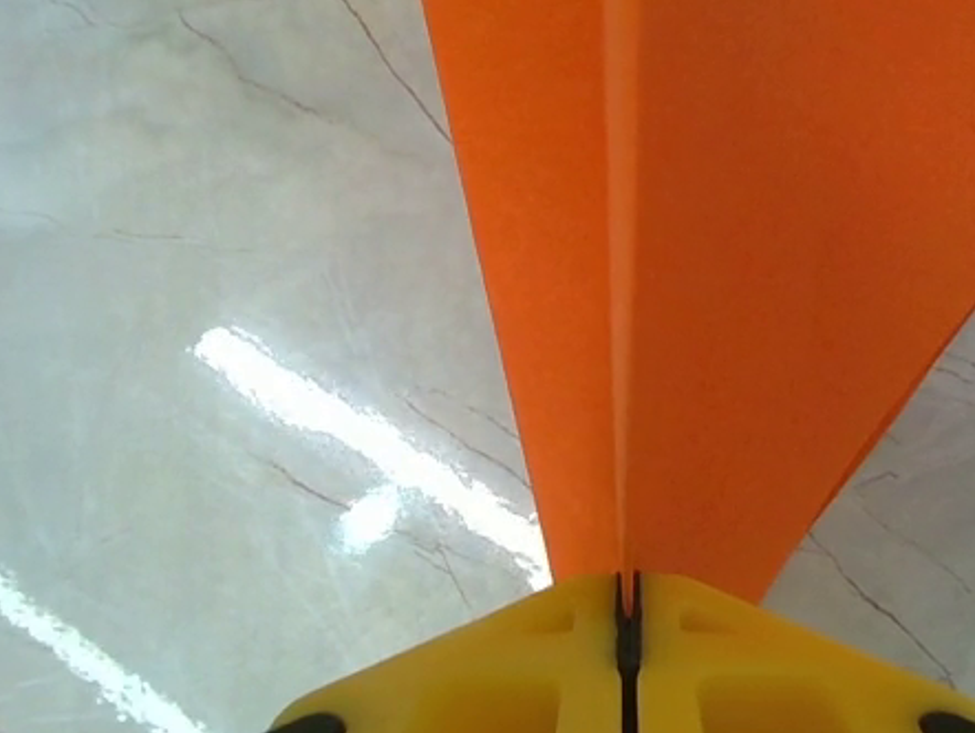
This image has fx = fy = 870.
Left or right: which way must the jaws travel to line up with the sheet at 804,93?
right
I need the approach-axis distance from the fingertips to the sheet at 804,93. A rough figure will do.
3 centimeters
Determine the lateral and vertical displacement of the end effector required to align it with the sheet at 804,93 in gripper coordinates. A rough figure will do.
right by 2 centimeters, up by 5 centimeters
